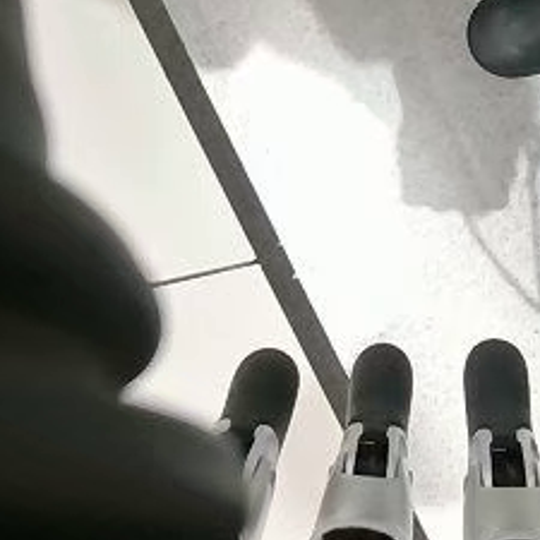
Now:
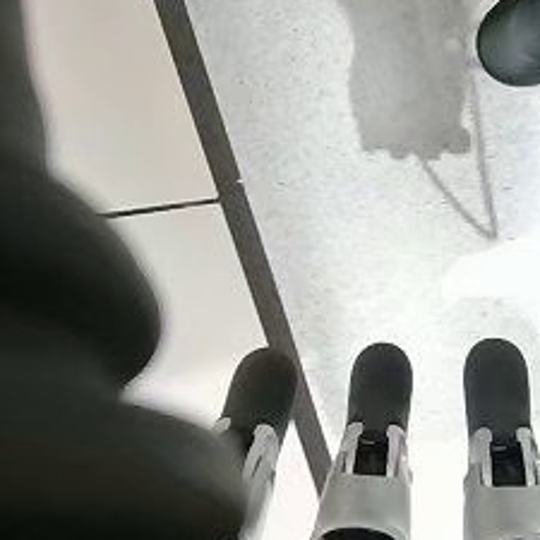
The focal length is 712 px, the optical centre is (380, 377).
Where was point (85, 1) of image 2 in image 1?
[110, 100]
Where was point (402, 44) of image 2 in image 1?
[410, 87]
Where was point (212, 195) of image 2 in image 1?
[250, 258]
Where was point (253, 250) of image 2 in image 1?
[301, 308]
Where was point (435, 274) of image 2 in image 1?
[478, 299]
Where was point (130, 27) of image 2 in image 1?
[156, 118]
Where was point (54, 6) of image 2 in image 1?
[81, 108]
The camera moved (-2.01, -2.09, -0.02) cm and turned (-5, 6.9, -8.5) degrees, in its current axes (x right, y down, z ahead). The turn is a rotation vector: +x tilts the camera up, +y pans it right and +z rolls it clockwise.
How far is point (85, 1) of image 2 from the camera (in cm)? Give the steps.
Match in image 1: (110, 100)
Lens distortion: small
Without the rotation = (110, 100) rotated by (5, -6.9, 8.5) degrees = (47, -39)
Shift in y = -39 - 1 = -40 px
Pixels from centre = -39 - 377 = -416 px
Depth = (focal length * move down - pixels from centre * move ahead) / shift = (712 * (-2.09) - (-416) * (-0.02)) / (-40) = (-1488.08 - 8.32) / (-40) = -1496.4 / (-40) = 37.4 cm
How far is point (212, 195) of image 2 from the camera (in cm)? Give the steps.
Match in image 1: (250, 258)
Lens distortion: small
Without the rotation = (250, 258) rotated by (5, -6.9, 8.5) degrees = (181, 163)
Shift in y = 163 - 195 = -32 px
Pixels from centre = 163 - 377 = -214 px
Depth = (focal length * move down - pixels from centre * move ahead) / shift = (712 * (-2.09) - (-214) * (-0.02)) / (-32) = (-1488.08 - 4.28) / (-32) = -1492.36 / (-32) = 46.6 cm
